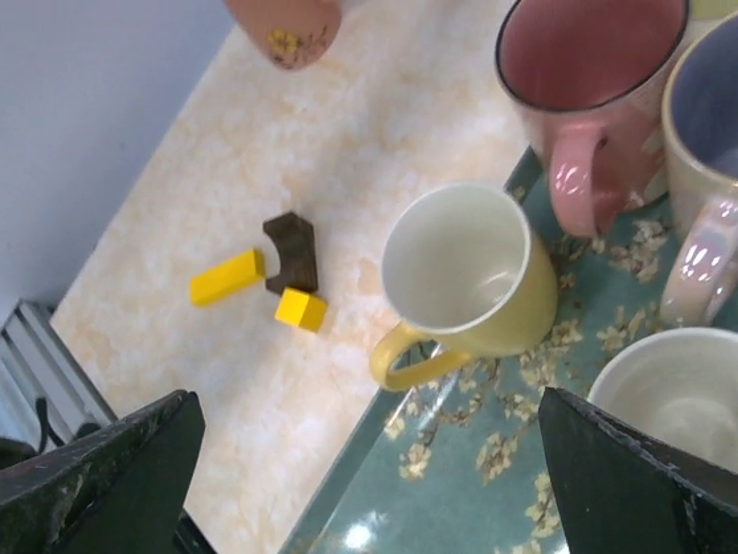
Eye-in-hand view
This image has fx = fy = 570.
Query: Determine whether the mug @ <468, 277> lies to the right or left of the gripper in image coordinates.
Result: Right.
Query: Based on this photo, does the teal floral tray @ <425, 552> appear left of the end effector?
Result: No.
